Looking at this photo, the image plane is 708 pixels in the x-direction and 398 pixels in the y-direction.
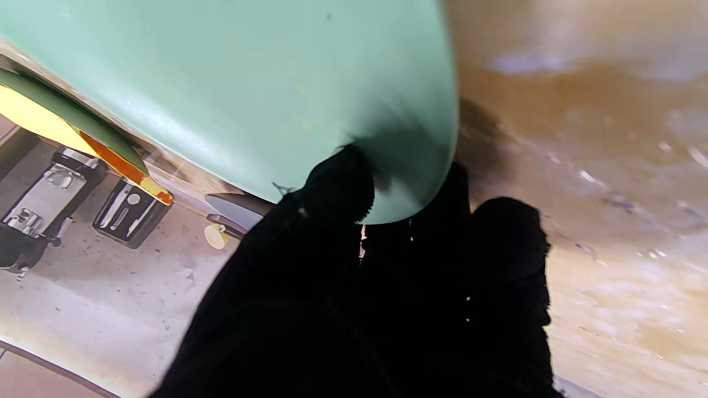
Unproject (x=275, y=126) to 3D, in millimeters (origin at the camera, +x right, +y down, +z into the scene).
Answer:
(-32, -33, 128)

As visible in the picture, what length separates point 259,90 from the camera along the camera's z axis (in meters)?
0.11

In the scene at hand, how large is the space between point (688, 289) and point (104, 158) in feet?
1.32

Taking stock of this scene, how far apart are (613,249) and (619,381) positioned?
0.30 m

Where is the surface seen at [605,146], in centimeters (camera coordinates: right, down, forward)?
(5.9, -1.3, 6.9)

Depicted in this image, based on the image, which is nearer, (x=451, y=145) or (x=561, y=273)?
(x=451, y=145)

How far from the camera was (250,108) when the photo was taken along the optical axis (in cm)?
12.7

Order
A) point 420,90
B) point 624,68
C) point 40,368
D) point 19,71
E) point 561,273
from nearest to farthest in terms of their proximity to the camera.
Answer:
point 624,68
point 420,90
point 561,273
point 19,71
point 40,368

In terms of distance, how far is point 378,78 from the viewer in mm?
80

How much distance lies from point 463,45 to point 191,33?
0.310ft

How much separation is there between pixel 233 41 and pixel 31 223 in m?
0.64

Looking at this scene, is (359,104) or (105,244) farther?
(105,244)

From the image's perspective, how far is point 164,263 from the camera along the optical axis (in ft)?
1.72

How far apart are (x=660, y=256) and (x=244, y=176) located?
0.20 meters

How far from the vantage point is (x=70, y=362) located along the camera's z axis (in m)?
0.46

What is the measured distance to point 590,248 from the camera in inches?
4.30

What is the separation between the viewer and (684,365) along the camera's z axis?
0.17 m

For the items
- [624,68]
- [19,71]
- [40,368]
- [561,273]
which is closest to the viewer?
[624,68]

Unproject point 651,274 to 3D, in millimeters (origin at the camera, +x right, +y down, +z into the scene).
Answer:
(107, 25, 106)

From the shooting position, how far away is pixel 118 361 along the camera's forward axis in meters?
0.47

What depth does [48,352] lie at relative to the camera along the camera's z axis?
454 mm

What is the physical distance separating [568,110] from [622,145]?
15 mm

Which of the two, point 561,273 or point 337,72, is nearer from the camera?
point 337,72
